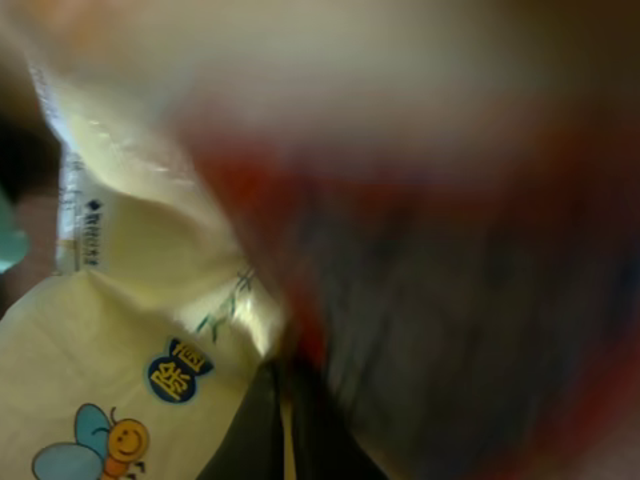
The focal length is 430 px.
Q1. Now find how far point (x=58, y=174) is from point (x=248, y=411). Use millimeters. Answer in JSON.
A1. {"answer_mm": 87}

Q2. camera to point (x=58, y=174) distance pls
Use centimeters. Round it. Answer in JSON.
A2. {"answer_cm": 11}

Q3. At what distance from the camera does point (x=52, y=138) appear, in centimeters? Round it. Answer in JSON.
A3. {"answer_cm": 11}

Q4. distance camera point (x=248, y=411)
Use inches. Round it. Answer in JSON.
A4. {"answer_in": 3}

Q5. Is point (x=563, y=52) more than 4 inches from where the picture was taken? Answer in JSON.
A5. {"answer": false}

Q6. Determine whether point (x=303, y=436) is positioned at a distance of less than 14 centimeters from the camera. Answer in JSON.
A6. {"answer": true}

